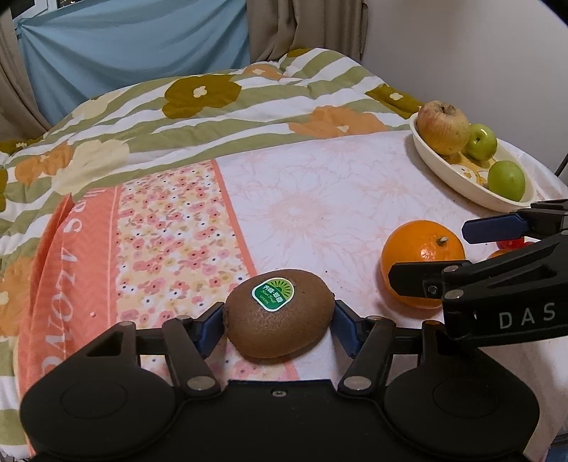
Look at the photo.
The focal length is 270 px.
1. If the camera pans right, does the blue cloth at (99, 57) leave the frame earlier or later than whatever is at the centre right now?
earlier
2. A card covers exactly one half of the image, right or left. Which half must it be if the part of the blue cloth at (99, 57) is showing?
right
